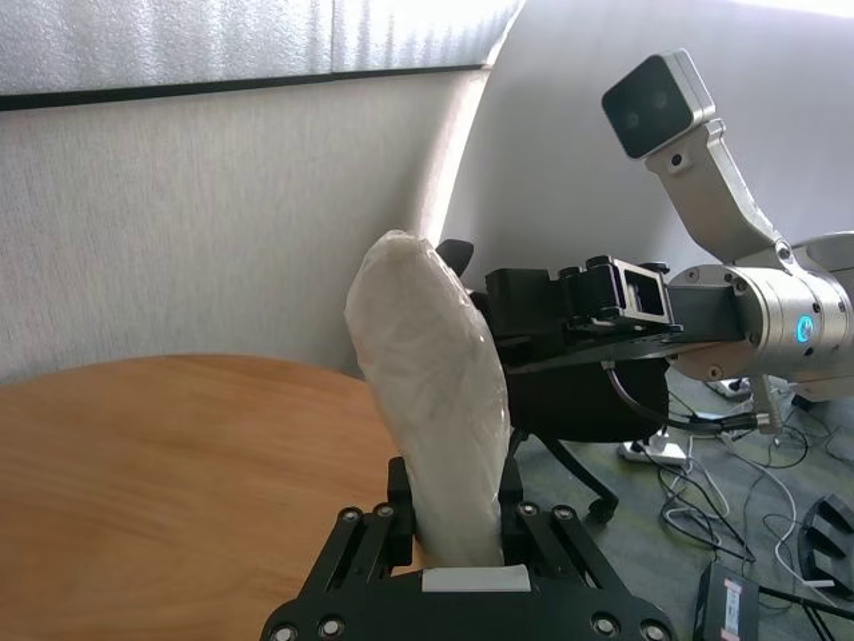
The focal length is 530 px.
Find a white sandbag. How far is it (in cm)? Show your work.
Position in the image: (424, 347)
Edge pixels: (385, 418), (504, 378)
Size in the image = √((504 - 385)² + (418 - 378)²) = 126 px
Real size ≈ 3.9 cm
Depth = focal length × real size / size in the image = 530 × 3.9 / 126 = 16.4 cm
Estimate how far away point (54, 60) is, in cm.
43.1
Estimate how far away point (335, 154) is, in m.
0.89
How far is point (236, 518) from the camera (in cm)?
39.6
